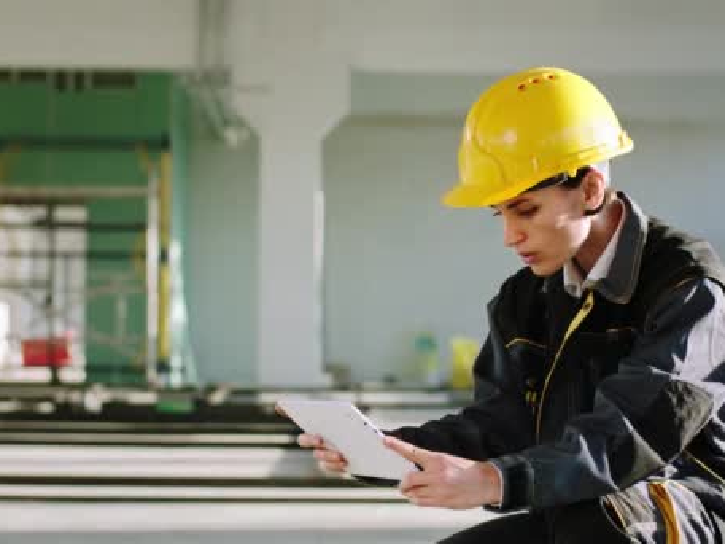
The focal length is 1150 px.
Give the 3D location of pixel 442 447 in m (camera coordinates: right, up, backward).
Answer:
(0.16, -0.34, -2.24)

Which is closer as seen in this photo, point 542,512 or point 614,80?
point 542,512

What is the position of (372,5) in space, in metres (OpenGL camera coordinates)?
(0.11, 2.79, -11.99)

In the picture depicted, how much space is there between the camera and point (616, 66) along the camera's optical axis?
12.1 meters

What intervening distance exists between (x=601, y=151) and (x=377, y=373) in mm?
14810

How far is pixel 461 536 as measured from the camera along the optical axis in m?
2.21

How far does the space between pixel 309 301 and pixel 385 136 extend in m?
6.26

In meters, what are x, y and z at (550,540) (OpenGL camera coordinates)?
(0.34, -0.48, -2.04)

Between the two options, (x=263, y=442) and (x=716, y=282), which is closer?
(x=716, y=282)

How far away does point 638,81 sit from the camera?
657 inches

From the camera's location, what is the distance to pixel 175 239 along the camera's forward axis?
608 inches

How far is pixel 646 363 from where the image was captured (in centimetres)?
183

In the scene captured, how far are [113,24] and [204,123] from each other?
4.90m

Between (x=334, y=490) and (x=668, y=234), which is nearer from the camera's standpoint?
(x=668, y=234)

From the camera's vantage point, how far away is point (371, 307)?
55.9ft

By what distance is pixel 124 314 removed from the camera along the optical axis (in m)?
14.9

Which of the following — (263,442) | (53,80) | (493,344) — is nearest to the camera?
(493,344)

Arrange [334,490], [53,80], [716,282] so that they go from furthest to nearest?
[53,80]
[334,490]
[716,282]

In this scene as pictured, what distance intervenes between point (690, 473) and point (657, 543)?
0.18 m

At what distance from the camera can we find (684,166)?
1725 centimetres

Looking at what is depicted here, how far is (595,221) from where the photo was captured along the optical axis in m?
2.07

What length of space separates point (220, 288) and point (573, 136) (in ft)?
48.5

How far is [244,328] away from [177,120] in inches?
125
